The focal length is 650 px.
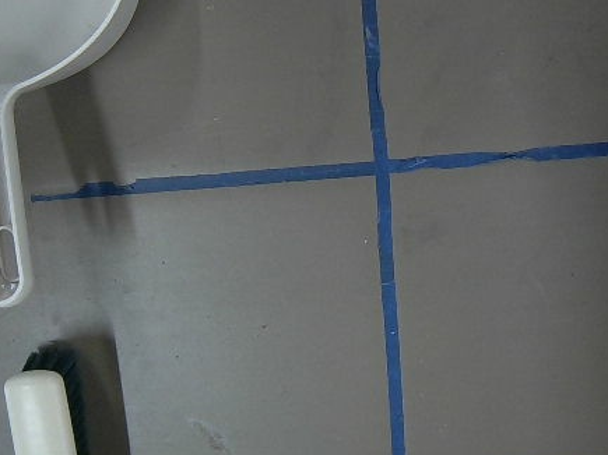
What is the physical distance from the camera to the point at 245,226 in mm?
469

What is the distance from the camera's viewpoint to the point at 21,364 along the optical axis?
48.3 cm

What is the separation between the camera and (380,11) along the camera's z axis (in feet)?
1.478

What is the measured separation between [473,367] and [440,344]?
30 mm

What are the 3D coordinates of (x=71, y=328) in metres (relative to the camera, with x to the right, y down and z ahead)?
(-0.169, 0.074, 0.480)

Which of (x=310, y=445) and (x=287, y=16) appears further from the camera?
(x=310, y=445)

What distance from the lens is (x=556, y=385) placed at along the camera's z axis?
0.475 meters

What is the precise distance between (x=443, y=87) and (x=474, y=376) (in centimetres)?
21.2

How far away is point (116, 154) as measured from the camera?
46.7 centimetres

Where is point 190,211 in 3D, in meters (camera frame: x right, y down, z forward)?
(-0.081, -0.011, 0.469)

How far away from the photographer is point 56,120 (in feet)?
1.529

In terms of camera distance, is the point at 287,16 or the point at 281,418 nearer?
the point at 287,16

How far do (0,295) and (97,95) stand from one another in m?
0.152

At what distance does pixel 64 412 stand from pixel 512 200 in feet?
1.116

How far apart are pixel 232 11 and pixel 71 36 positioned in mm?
112

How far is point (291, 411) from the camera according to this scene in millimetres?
482

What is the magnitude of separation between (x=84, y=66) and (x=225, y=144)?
107mm

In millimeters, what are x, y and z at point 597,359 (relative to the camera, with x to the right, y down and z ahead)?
(218, 98, 472)

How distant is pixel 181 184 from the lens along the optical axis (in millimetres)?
467

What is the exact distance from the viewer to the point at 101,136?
46.6cm
